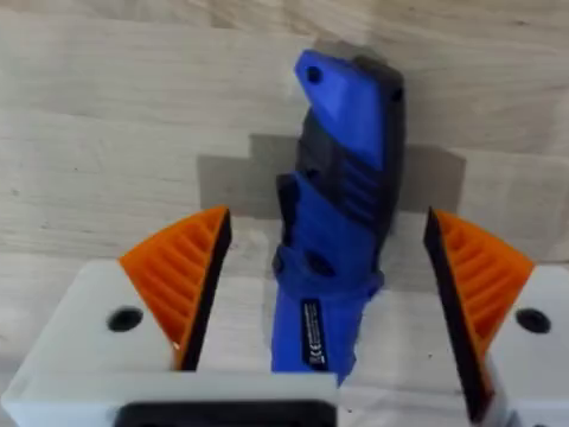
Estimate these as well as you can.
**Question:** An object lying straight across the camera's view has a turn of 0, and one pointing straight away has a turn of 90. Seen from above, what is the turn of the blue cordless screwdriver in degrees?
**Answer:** 88

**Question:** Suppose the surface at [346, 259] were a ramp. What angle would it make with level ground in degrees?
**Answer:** 10

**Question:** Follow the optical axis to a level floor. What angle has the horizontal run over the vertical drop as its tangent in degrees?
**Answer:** 32

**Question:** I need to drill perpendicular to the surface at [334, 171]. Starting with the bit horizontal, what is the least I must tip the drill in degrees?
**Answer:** 75

